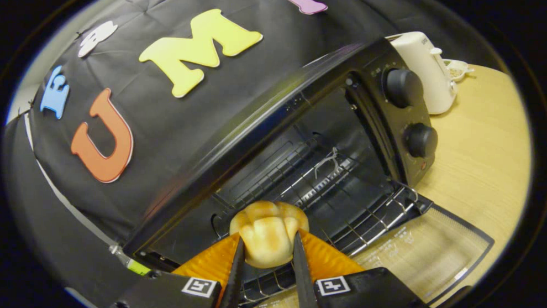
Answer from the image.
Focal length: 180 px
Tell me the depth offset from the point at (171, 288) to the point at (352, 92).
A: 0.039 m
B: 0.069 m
B
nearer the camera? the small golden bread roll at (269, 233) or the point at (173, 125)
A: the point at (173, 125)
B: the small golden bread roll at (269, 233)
B
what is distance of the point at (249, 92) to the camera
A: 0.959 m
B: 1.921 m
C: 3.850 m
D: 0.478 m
D
